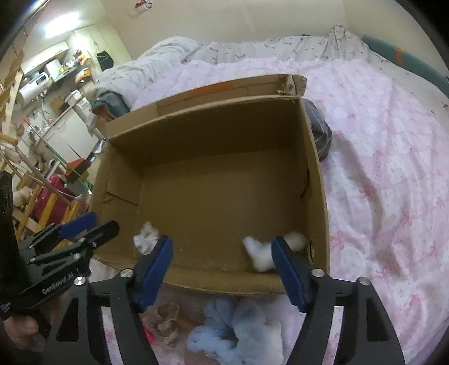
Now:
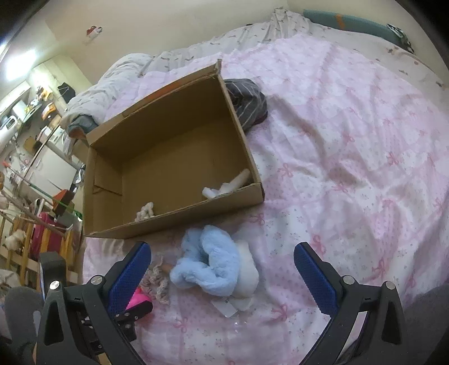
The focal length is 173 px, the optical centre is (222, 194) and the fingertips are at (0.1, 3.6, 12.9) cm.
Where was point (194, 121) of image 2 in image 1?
[247, 143]
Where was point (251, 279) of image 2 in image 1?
out of view
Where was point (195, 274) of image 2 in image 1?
[218, 355]
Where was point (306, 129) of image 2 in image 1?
[368, 191]
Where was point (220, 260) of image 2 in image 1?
[252, 353]
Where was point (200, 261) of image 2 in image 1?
[226, 337]
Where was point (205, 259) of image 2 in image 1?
[231, 335]
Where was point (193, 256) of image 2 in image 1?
[217, 327]
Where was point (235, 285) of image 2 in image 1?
out of view
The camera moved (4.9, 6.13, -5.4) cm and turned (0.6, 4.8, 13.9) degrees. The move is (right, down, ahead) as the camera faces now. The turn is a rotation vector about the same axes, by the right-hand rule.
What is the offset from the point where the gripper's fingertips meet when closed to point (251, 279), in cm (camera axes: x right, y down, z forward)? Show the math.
In image 1: out of view, so can't triangulate
Depth by eye ≈ 15.2 cm
Right of the camera ≈ 2.7 cm
Down from the camera ≈ 8.2 cm
From the fingertips = (right, down, depth) − fingertips = (2.7, 8.2, 15.2) − (0.1, 3.6, 12.9) = (2.6, 4.6, 2.3) cm
Between the fingers? no
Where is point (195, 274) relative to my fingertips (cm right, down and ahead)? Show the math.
In image 1: (218, 355)
Lens distortion: too large to triangulate
Depth by eye ≈ 15.6 cm
Right of the camera ≈ -2.7 cm
Down from the camera ≈ 7.8 cm
From the fingertips = (right, down, depth) − fingertips = (-2.7, 7.8, 15.6) − (0.1, 3.6, 12.9) = (-2.8, 4.2, 2.7) cm
Between the fingers? no
